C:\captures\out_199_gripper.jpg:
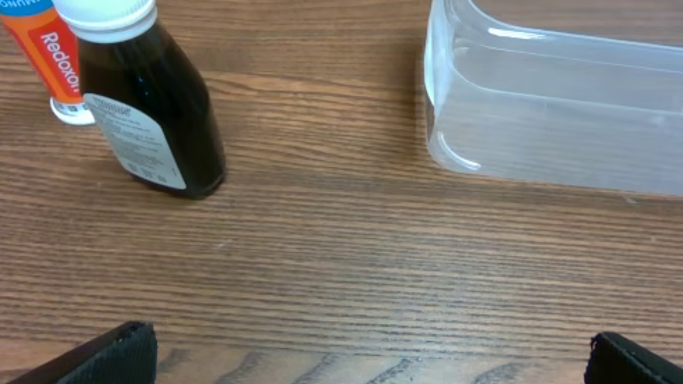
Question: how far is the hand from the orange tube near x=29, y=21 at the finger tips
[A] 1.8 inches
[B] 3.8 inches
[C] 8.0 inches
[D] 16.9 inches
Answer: [C]

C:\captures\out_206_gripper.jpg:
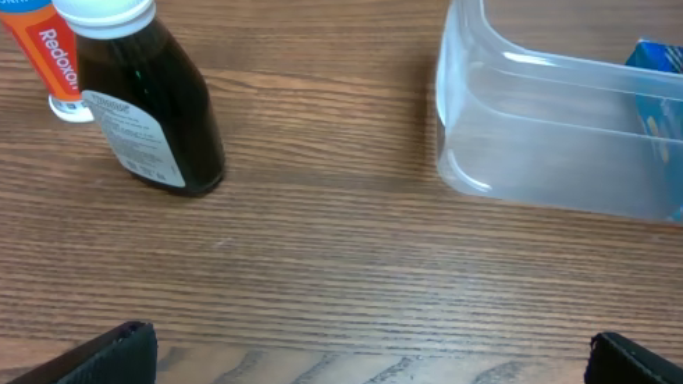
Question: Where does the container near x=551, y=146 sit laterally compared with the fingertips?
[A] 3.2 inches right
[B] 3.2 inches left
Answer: [A]

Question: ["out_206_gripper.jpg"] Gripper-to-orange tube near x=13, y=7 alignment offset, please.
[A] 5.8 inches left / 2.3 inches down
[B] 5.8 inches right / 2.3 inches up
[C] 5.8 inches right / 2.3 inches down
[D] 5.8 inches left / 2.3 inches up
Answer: [D]

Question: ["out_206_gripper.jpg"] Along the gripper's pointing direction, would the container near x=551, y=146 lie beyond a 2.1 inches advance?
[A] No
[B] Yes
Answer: [B]

